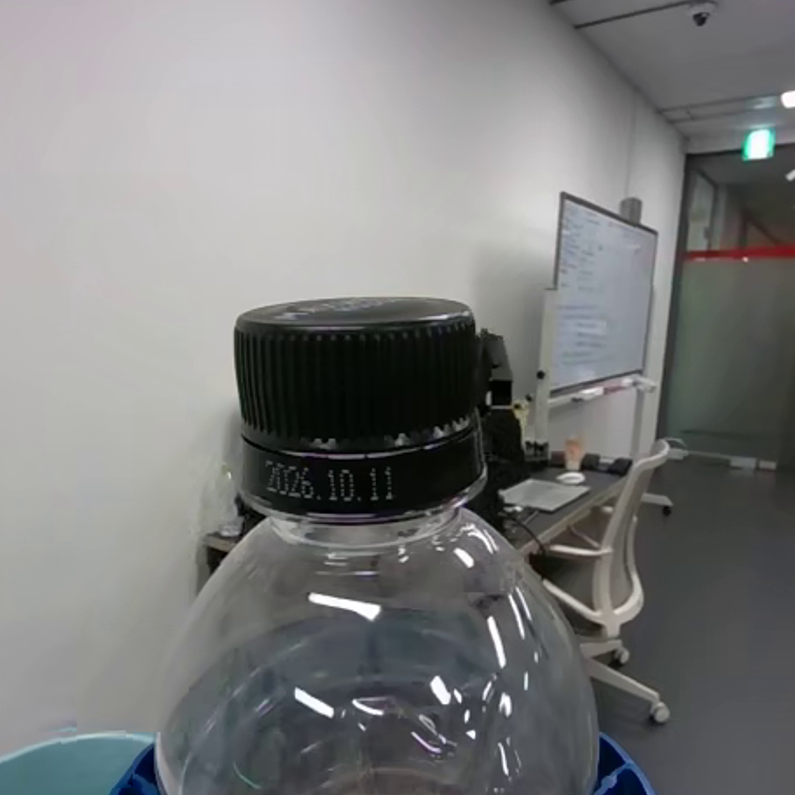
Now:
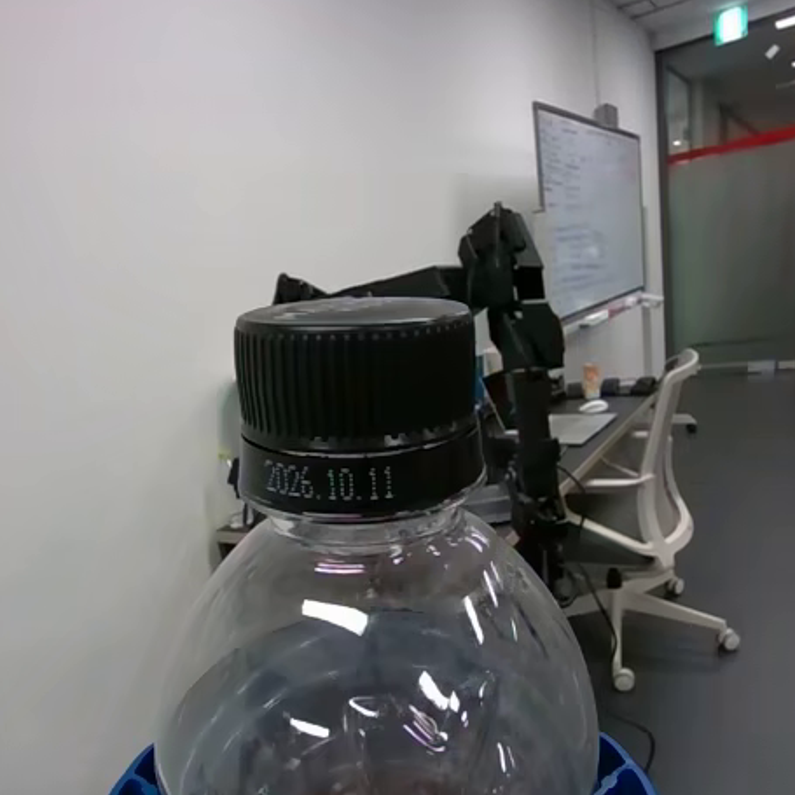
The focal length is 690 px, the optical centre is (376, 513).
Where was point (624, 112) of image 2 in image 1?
[648, 207]
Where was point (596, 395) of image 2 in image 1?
[575, 467]
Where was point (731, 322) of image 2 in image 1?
[721, 415]
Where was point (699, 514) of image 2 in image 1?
[655, 591]
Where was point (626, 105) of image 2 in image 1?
[651, 201]
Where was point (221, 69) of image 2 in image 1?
[283, 124]
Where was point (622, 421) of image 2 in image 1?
[593, 496]
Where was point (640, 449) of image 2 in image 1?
[605, 524]
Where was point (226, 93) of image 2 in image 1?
[283, 146]
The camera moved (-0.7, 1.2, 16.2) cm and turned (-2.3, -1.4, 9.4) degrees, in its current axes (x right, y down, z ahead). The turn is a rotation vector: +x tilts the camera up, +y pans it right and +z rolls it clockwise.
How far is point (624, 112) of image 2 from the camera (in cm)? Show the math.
Match in image 1: (648, 207)
Lens distortion: too large to triangulate
Depth by eye ≈ 477.6 cm
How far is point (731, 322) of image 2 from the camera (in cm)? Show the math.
Match in image 1: (721, 415)
Lens distortion: small
Corrected for the turn = (721, 415) rotated by (2.3, 1.4, -9.4) degrees = (722, 328)
Shift in x = 722 − 731 = -9 px, too small to triangulate
Depth by eye ≈ 584.9 cm
